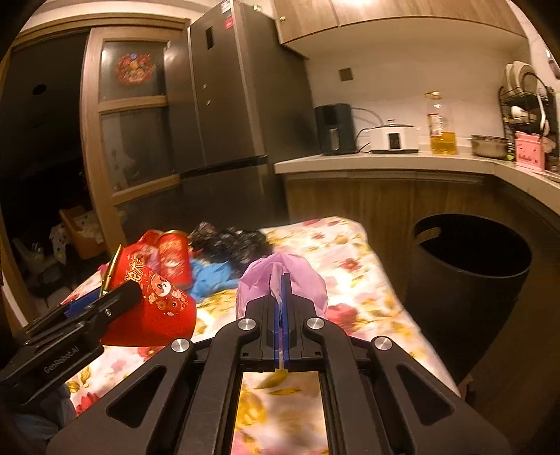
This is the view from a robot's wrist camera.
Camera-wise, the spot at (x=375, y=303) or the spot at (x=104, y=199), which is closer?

The spot at (x=375, y=303).

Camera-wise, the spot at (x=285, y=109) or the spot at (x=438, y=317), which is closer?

The spot at (x=438, y=317).

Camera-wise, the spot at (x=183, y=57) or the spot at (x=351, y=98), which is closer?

The spot at (x=183, y=57).

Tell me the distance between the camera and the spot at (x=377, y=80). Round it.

Roughly 1.02 m.

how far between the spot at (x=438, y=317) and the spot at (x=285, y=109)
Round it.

Roughly 1.15 m.

